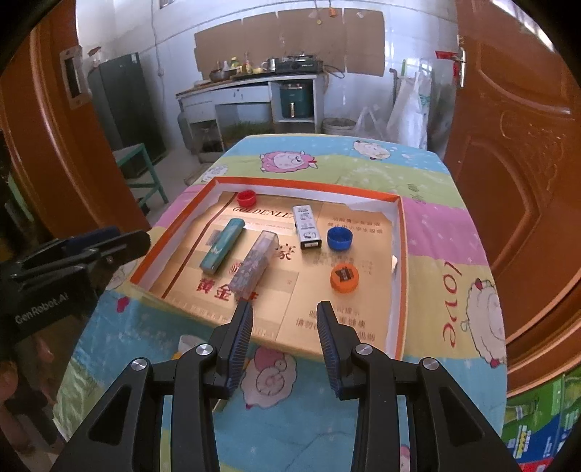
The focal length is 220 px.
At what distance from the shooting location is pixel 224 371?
7.0 cm

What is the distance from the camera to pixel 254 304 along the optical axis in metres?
0.229

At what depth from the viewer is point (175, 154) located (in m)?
2.330

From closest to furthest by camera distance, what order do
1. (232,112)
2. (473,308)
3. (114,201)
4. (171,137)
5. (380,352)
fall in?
(380,352) → (473,308) → (114,201) → (232,112) → (171,137)

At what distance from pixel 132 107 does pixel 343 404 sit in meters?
2.903

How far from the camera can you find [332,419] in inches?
5.73

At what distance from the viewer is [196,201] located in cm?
32.9

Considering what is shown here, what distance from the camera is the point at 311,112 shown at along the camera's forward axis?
1487 millimetres

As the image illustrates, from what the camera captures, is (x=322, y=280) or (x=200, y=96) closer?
(x=322, y=280)

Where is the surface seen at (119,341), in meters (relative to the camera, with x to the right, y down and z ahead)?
(-0.206, 0.114, 0.202)

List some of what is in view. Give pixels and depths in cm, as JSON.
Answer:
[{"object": "cardboard tray", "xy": [399, 231], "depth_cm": 25.4}]

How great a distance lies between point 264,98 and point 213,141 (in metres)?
0.710

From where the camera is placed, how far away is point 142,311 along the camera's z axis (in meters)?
0.231

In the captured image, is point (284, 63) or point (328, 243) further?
point (284, 63)

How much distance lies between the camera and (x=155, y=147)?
223.1 cm

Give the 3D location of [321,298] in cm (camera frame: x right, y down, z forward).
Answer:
(3.5, 5.1, 22.4)

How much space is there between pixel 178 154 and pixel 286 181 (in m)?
2.629

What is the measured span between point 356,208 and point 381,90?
6.055 ft
